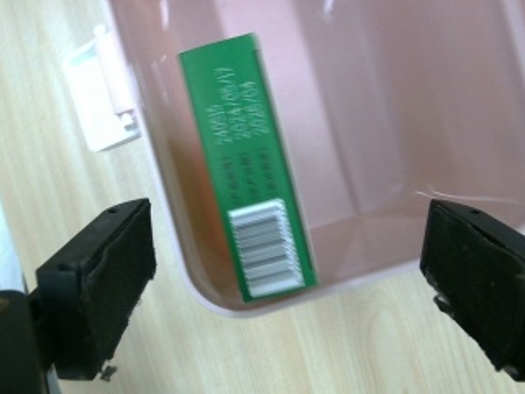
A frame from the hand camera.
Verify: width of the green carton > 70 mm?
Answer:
no
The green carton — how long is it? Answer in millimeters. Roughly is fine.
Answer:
92 mm
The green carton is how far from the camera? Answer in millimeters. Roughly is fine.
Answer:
125 mm
